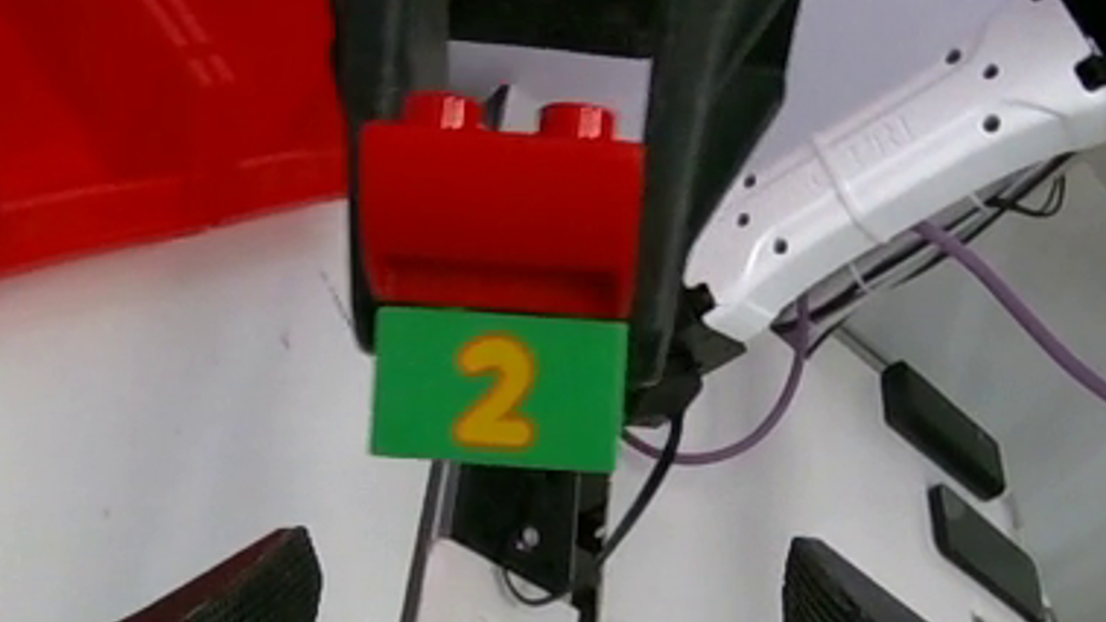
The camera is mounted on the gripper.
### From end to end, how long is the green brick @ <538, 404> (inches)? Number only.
1.2

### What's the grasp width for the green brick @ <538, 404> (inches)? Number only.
0.7

